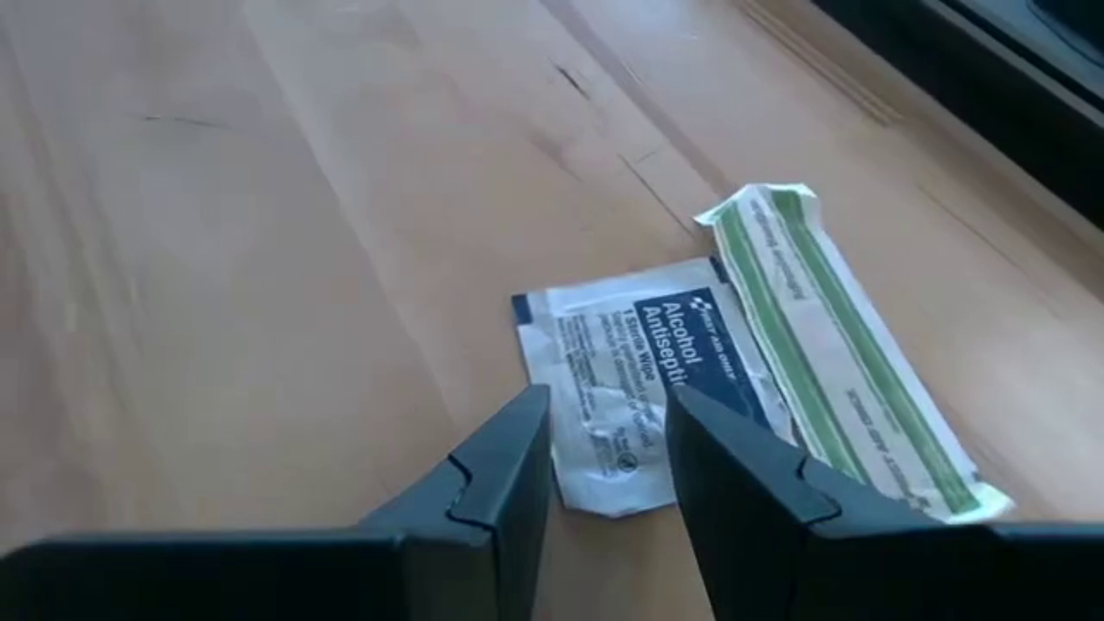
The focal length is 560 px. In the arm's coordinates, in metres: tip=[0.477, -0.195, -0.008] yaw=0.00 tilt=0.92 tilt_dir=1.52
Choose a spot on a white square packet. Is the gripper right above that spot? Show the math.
White square packet: pixel (630, 383)
Spot straight below the gripper: (608, 430)
Gap right in the picture ≈ 0.005 m
Gap up in the picture ≈ 0.011 m
Picture right, in the arm's axes = (cos(yaw), sin(yaw)) = (cos(0.00), sin(0.00)) = (1.000, 0.000)
Picture up, in the arm's axes = (-sin(yaw), cos(yaw)) = (0.000, 1.000)
Move = gap right × picture right + gap up × picture up = 0.005 × (1.000, 0.000) + 0.011 × (0.000, 1.000) = (0.005, 0.011) m
New position = tip + move = (0.477, -0.195) + (0.005, 0.011) = (0.482, -0.184) m
Distance to move = √(0.005² + 0.011²) = 0.012 m
Lined up (within 0.02 m)? 0.012 < 0.02, so yes
